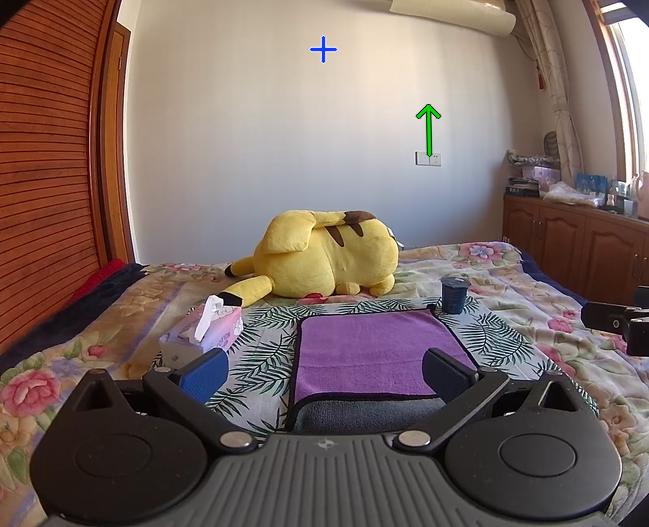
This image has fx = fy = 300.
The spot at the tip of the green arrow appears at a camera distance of 1.53 meters.
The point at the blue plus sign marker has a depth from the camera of 1.39 meters.
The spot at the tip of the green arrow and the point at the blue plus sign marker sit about 0.71 meters from each other.
